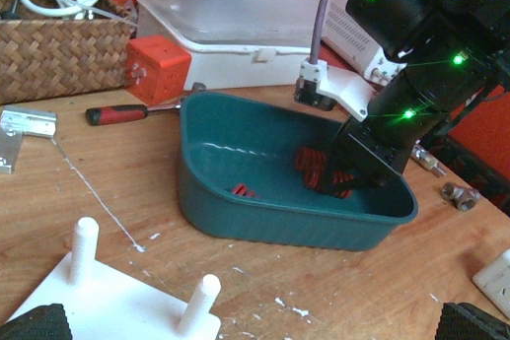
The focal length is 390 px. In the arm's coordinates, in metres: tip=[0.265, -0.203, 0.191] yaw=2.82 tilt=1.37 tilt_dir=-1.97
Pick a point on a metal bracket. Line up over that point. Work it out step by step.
Metal bracket: at (20, 122)
Going straight down, the gripper lands: below the picture
Gap right in the picture: about -0.176 m
Gap up in the picture: about 0.259 m
Picture right, in the arm's axes = (cos(yaw), sin(yaw)) = (cos(2.82), sin(2.82)) = (-0.949, 0.316)
Picture up, in the arm's axes = (-sin(yaw), cos(yaw)) = (-0.316, -0.949)
Move = gap right * picture right + gap up * picture up = -0.176 * (-0.949, 0.316) + 0.259 * (-0.316, -0.949) = (0.085, -0.301) m
New position = tip + move = (0.265, -0.203) + (0.085, -0.301) = (0.350, -0.504) m
Distance to move = sqrt(0.085^2 + (-0.301)^2) = 0.313 m
Lined up already (within 0.02 m)? 0.313 >= 0.02, so no
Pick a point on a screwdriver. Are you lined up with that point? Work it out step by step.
Screwdriver: at (114, 113)
Going straight down, the gripper lands: below the picture
Gap right in the picture: about -0.104 m
Gap up in the picture: about 0.314 m
Picture right, in the arm's axes = (cos(yaw), sin(yaw)) = (cos(2.82), sin(2.82)) = (-0.949, 0.316)
Picture up, in the arm's axes = (-sin(yaw), cos(yaw)) = (-0.316, -0.949)
Move = gap right * picture right + gap up * picture up = -0.104 * (-0.949, 0.316) + 0.314 * (-0.316, -0.949) = (-0.001, -0.331) m
New position = tip + move = (0.265, -0.203) + (-0.001, -0.331) = (0.264, -0.534) m
Distance to move = sqrt((-0.001)^2 + (-0.331)^2) = 0.331 m
Lined up (within 0.02 m)? 0.331 >= 0.02, so no
